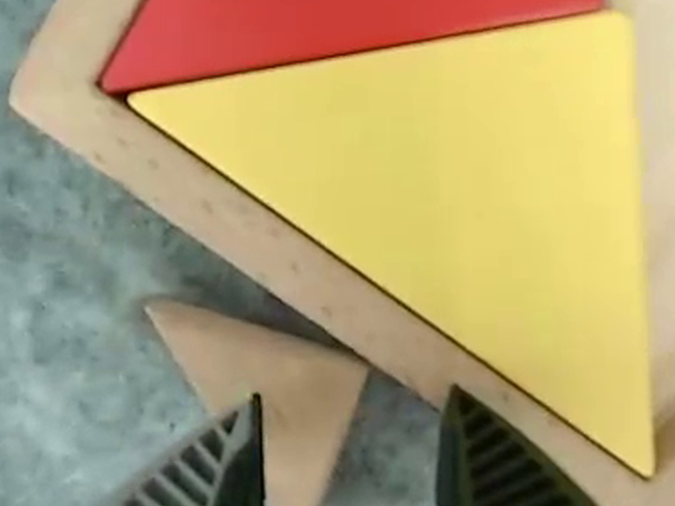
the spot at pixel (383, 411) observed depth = 13.1 cm.
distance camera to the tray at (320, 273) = 12.0 cm.
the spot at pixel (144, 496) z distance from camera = 9.7 cm.
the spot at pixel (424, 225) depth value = 11.8 cm.
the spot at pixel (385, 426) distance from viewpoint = 13.2 cm.
